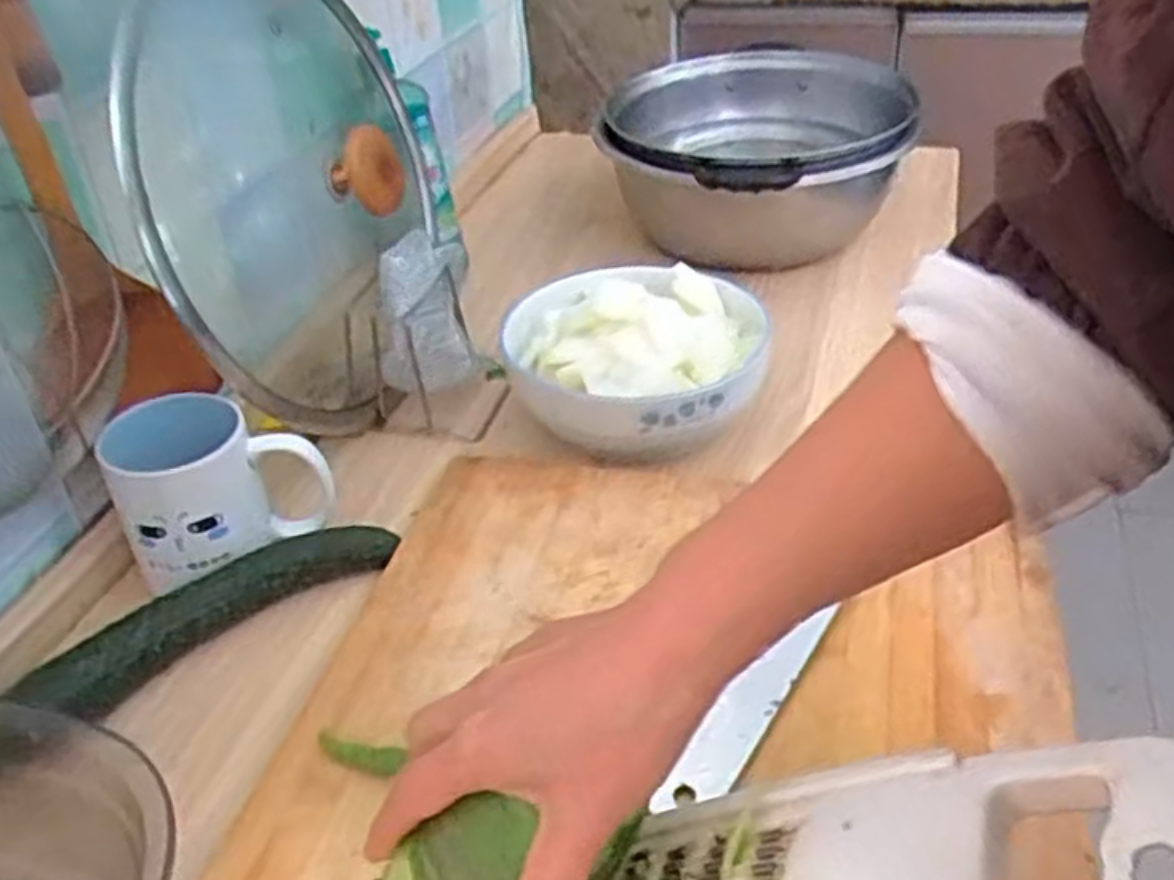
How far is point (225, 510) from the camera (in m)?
0.570
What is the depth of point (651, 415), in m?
0.668
